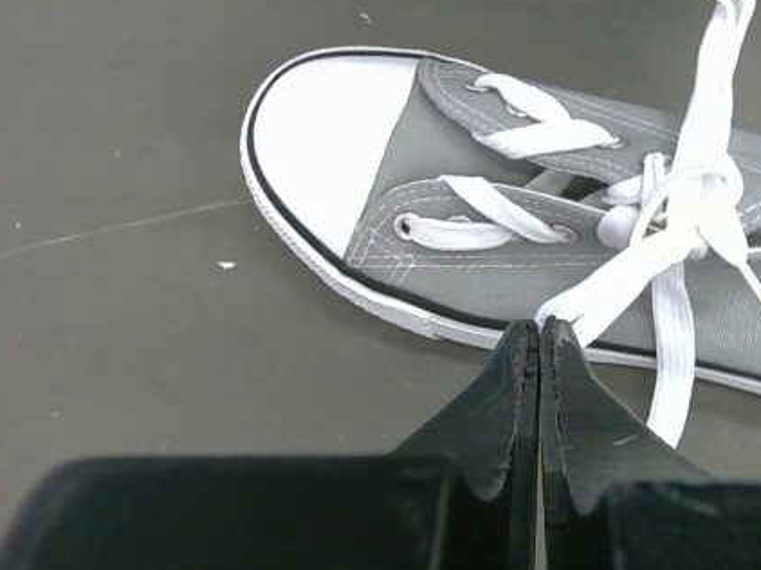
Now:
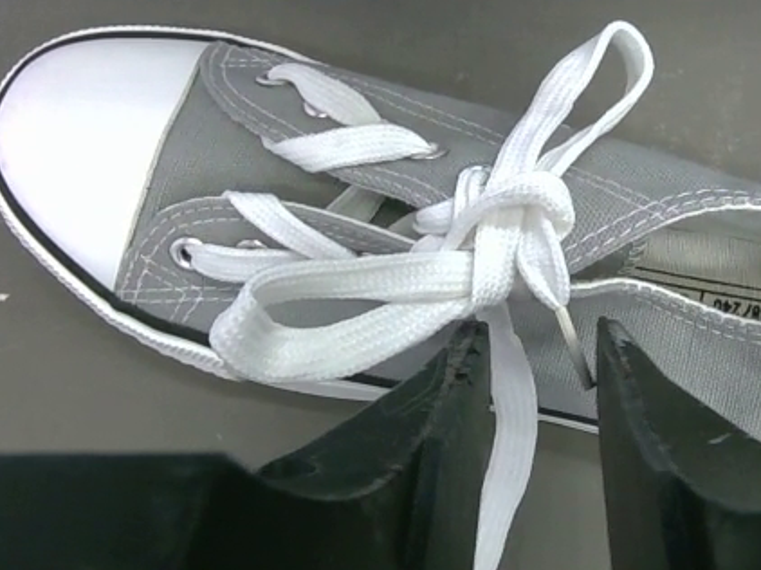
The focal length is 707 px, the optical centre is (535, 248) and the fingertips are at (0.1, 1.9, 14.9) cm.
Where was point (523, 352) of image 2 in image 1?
[689, 307]
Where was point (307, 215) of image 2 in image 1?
[511, 193]
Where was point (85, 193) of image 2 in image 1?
[326, 177]
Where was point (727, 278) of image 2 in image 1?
out of view
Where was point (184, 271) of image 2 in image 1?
[402, 241]
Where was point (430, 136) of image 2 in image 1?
[612, 130]
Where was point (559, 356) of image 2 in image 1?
[716, 314]
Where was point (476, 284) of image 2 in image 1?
[667, 244]
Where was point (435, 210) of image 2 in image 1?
[625, 185]
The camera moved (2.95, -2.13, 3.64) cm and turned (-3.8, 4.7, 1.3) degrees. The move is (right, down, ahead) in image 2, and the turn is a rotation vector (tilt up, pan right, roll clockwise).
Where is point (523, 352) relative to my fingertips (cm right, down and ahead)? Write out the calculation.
In image 1: (689, 307)
Lens distortion: small
With the camera's turn undone = (689, 307) rotated by (3.8, -4.7, -1.3) degrees = (630, 257)
Disparity in x = 630 - 523 = 107 px
Pixels from centre = 630 - 535 = 95 px
Depth = (focal length × move right - pixels from centre × move ahead) / disparity = (707 × 2.95 - 95 × 3.64) / 107 = (2085.65 - 345.8) / 107 = 1739.85 / 107 = 16.3 cm
Right of the camera = (x - centre x) × depth / focal length = (523 - 535) × 16.3 / 707 = -0.3 cm
Down from the camera = (y - centre y) × depth / focal length = (352 - 248) × 16.3 / 707 = 2.4 cm
From the fingertips = (right, down, depth) - fingertips = (-0.3, 2.4, 16.3) - (0.1, 1.9, 14.9) = (-0.4, 0.5, 1.4) cm
If I closed now, would that point be between the fingertips? maybe
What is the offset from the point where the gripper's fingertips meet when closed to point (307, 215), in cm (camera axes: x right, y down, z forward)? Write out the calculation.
In image 1: (511, 193)
Lens distortion: small
With the camera's turn undone = (511, 193) rotated by (3.8, -4.7, -1.3) degrees = (450, 146)
Disparity in x = 450 - 307 = 143 px
Pixels from centre = 450 - 535 = -85 px
Depth = (focal length × move right - pixels from centre × move ahead) / disparity = (707 × 2.95 - (-85) × 3.64) / 143 = (2085.65 - (-309.4)) / 143 = 2395.05 / 143 = 16.7 cm
Right of the camera = (x - centre x) × depth / focal length = (307 - 535) × 16.7 / 707 = -5.4 cm
Down from the camera = (y - centre y) × depth / focal length = (215 - 248) × 16.7 / 707 = -0.8 cm
From the fingertips = (right, down, depth) - fingertips = (-5.4, -0.8, 16.7) - (0.1, 1.9, 14.9) = (-5.5, -2.7, 1.8) cm
If I closed now, would that point be between the fingertips? no
